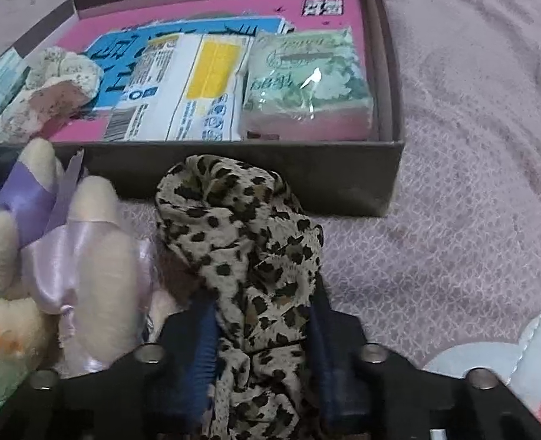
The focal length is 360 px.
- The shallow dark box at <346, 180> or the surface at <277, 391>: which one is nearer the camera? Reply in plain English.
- Of the surface at <277, 391> and the shallow dark box at <346, 180>, the one nearer the lens is the surface at <277, 391>.
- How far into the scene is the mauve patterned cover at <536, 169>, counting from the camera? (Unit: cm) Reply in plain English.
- The mauve patterned cover at <536, 169> lies at roughly 14.9 centimetres from the camera.
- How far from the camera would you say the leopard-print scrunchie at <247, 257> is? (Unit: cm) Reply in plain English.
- The distance between the lens and the leopard-print scrunchie at <247, 257> is 10.9 centimetres.
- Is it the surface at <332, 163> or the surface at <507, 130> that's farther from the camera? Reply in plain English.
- Looking at the surface at <332, 163> and the surface at <507, 130>, the one further back is the surface at <507, 130>.
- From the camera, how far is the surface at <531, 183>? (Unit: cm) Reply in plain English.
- The surface at <531, 183> is at a depth of 14.6 centimetres.
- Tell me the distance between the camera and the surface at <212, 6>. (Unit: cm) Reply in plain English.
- Relative to the camera, the surface at <212, 6> sits at a depth of 26.7 centimetres.
